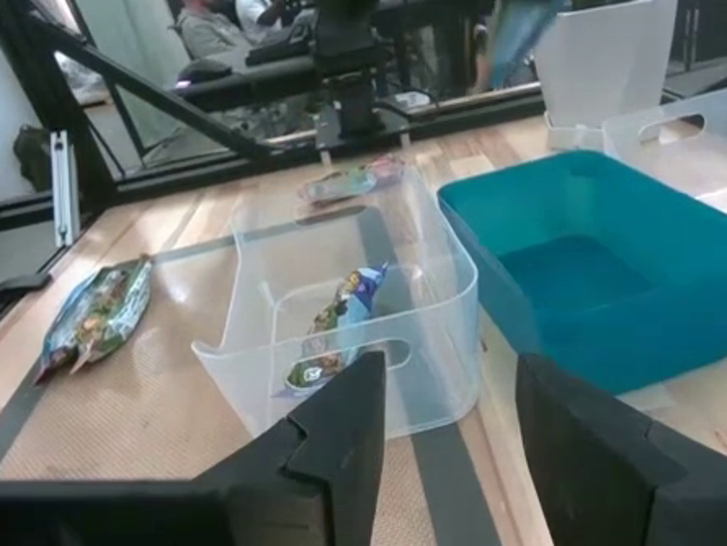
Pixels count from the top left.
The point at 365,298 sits 14.1 in from the camera.
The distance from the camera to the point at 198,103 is 45.6 in.
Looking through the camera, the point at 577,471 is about 2.9 in away.
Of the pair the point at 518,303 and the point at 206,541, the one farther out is the point at 518,303.
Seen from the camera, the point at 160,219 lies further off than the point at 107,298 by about 8.6 in.
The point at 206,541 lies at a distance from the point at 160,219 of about 27.4 in.
